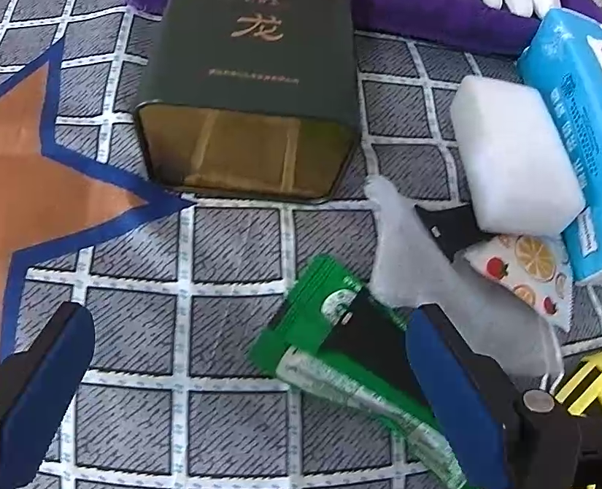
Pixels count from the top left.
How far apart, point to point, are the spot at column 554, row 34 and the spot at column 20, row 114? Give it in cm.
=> around 30.2 centimetres
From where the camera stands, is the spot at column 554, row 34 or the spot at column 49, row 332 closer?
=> the spot at column 49, row 332
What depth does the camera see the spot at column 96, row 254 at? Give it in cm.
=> around 17.2 centimetres
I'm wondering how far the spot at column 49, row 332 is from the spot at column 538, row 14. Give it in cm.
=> around 36.4 centimetres
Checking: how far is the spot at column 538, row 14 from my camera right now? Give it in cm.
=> around 27.9 centimetres
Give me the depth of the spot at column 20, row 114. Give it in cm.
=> around 18.6 centimetres
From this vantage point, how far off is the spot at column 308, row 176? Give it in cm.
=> around 17.9 centimetres
